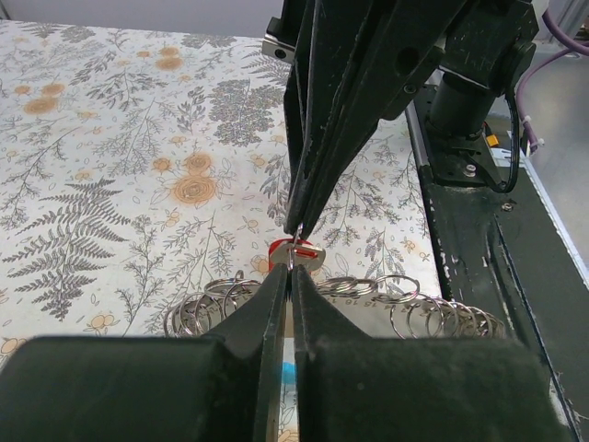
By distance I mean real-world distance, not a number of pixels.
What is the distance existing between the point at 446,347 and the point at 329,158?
11.1 centimetres

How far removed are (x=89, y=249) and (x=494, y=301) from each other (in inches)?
13.66

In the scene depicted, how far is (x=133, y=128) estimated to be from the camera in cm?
42.6

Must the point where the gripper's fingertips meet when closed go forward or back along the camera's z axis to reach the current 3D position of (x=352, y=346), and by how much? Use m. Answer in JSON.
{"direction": "back", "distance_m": 0.116}

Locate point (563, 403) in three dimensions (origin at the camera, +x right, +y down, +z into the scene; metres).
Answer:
(0.181, 0.121, 0.240)

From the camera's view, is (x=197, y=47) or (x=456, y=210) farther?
(x=197, y=47)

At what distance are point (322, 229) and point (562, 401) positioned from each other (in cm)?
21.7

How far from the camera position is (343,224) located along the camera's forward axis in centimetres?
34.1

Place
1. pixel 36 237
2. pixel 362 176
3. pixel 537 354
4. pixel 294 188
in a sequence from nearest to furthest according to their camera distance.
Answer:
pixel 294 188 < pixel 537 354 < pixel 36 237 < pixel 362 176

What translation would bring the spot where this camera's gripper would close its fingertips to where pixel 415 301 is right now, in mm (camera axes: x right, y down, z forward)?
(97, 41, 132)

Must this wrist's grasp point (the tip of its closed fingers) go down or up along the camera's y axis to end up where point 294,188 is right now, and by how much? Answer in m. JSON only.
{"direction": "up", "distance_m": 0.034}

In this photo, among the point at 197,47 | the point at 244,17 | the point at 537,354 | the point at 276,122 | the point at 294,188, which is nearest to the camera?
the point at 294,188

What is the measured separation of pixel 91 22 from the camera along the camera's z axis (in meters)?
0.641

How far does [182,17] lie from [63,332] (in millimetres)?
571

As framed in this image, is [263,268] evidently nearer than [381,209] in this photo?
Yes

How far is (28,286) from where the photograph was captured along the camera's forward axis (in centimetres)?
28.5

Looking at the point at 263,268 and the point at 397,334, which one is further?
the point at 263,268

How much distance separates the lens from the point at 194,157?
0.396 metres

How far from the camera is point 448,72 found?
14.60 inches

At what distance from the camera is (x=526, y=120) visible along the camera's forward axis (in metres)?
0.447

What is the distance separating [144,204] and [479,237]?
32.2 cm

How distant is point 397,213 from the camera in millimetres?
352

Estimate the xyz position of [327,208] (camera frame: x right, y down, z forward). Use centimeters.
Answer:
(3.0, -1.7, 35.3)

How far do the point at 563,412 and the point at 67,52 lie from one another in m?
0.731

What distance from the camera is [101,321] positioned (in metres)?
0.269

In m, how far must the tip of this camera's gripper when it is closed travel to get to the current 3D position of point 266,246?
0.173

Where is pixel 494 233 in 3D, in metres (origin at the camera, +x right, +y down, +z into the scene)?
(0.187, 0.007, 0.336)
